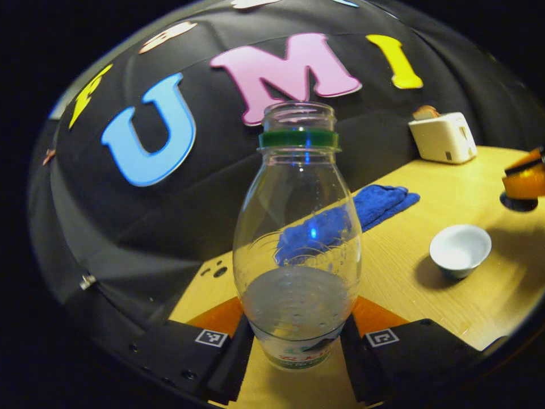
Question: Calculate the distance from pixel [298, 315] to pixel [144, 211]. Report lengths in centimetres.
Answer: The distance is about 55.6cm.

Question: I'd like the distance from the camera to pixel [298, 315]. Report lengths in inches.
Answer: It's about 2.9in away.

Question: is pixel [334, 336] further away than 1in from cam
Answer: Yep

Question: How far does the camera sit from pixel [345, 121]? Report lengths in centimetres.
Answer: Around 39.8cm.

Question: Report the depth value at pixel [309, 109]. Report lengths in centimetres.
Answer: Depth: 7.1cm.

